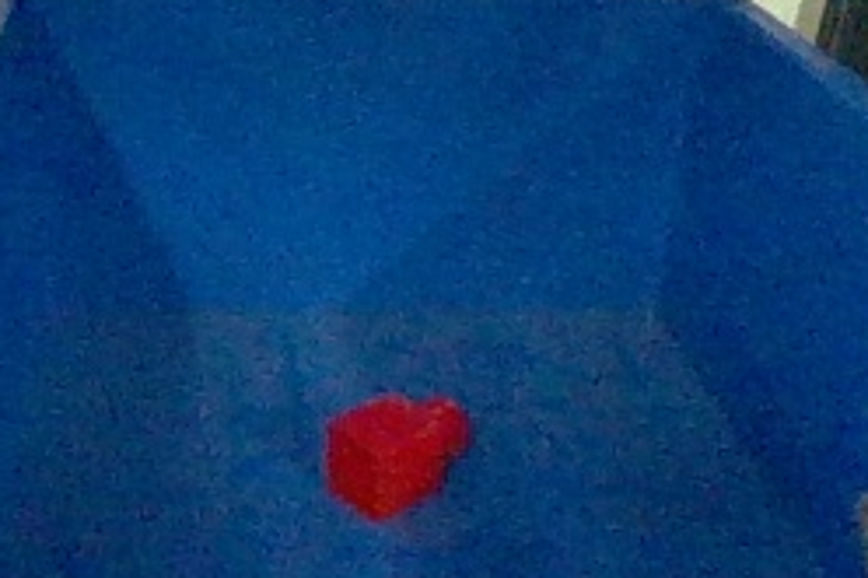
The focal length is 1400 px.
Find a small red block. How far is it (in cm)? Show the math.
Location: (393, 453)
Edge pixels: (399, 394), (399, 513)
Size in pixels = 513 − 394 = 119 px
Actual size ≈ 4.8 cm
Depth = focal length × actual size / size in pixels = 1400 × 4.8 / 119 = 56.5 cm
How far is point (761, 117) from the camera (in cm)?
61.1
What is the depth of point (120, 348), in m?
0.67
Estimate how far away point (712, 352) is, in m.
0.65
